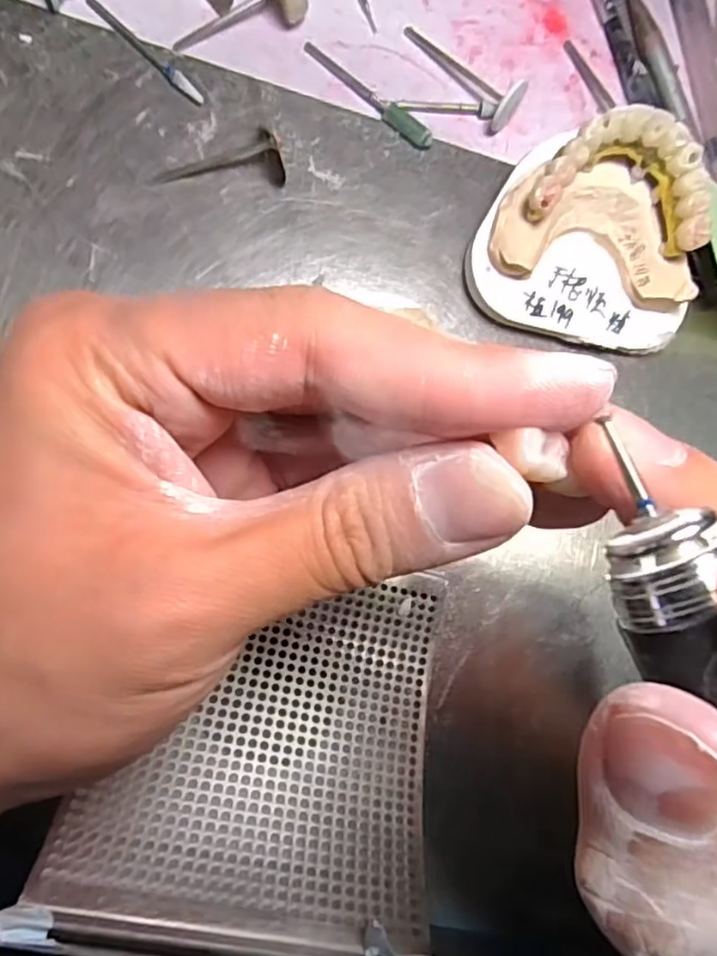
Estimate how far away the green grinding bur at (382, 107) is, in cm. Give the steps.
Opposite edges: (304, 44), (430, 145)
Real size: about 5.6 cm
Size in pixels = sqrt((430 - 304)^2 + (145 - 44)^2) = 161 px
Focal length: about 630 px
Distance = focal length * real size / size in pixels = 630 * 5.6 / 161 = 21.9 cm
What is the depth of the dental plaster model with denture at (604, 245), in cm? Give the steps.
Opposite edges: (618, 106), (618, 353)
Real size: about 8.3 cm
Size in pixels = 353 - 106 = 247 px
Distance = focal length * real size / size in pixels = 630 * 8.3 / 247 = 21.2 cm
